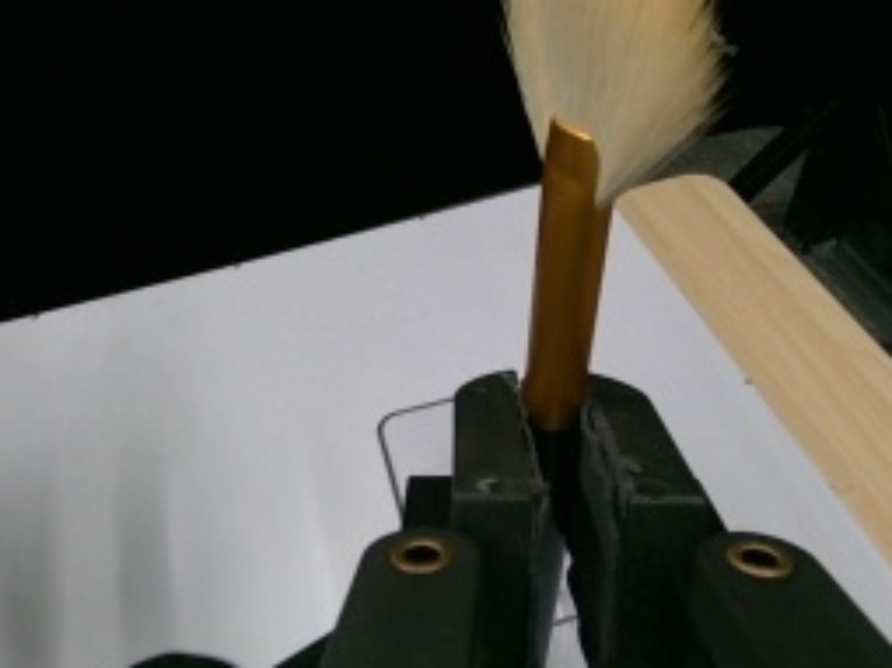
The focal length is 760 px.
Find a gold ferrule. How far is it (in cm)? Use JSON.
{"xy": [575, 225], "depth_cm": 8.6}
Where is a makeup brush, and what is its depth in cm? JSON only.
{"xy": [610, 19], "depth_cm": 8.1}
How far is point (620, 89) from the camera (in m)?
0.082
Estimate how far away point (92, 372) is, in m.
0.439
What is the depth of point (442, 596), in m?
0.066
